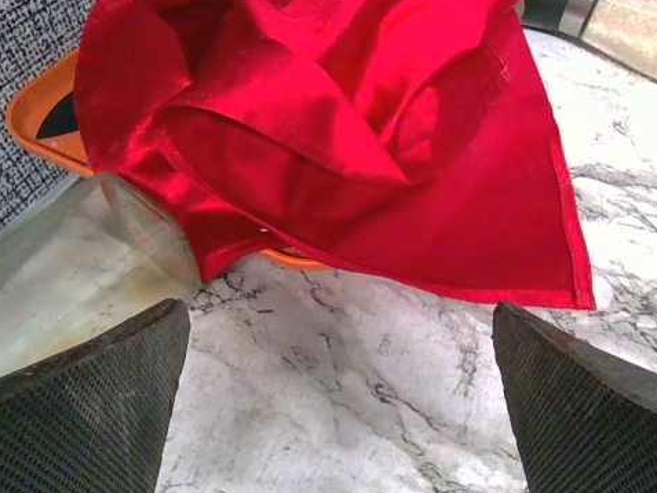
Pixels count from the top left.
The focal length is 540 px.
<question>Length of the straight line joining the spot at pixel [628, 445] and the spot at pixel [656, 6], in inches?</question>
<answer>13.9 in</answer>
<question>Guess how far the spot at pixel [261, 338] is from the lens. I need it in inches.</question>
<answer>9.4 in</answer>
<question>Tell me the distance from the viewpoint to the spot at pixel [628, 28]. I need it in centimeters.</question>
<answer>33.6 cm</answer>
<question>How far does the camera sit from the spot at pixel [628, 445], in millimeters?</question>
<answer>74 mm</answer>
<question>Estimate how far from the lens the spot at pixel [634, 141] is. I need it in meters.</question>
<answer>0.321 m</answer>
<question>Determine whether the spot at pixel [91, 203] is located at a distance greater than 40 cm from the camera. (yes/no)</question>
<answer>no</answer>
